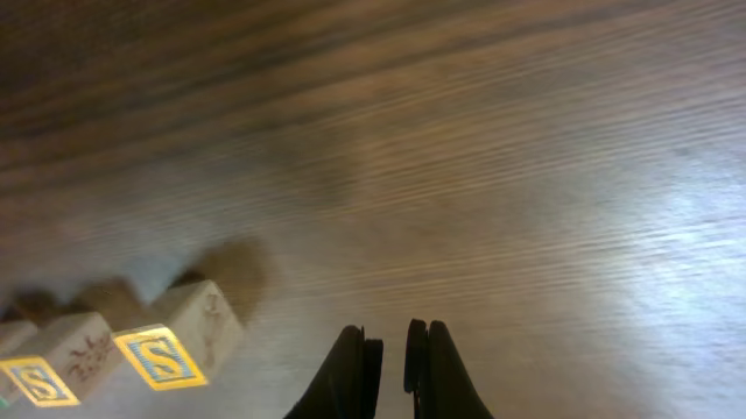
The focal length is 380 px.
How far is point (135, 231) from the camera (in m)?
0.163
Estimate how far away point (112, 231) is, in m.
0.165
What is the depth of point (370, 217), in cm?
13.8
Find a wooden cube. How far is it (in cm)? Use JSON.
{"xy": [177, 349], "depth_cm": 14.2}
